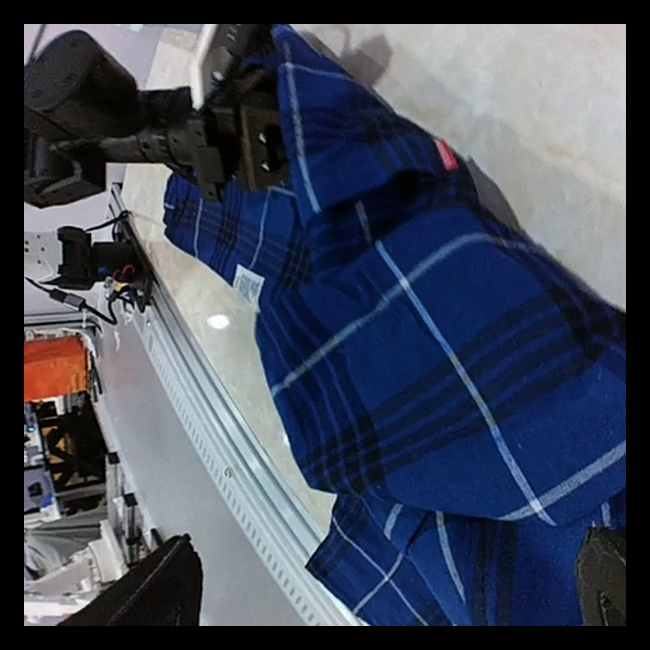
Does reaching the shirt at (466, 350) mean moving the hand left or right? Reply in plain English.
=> With the gripper as reference, the shirt at (466, 350) sits to the right.
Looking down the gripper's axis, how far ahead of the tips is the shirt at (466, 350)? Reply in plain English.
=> The fingertips would draw level with the shirt at (466, 350) after a forward move of 90 mm.
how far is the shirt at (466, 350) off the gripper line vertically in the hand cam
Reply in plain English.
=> Relative to where the jaws point in the wrist view, the shirt at (466, 350) is 4 mm up.
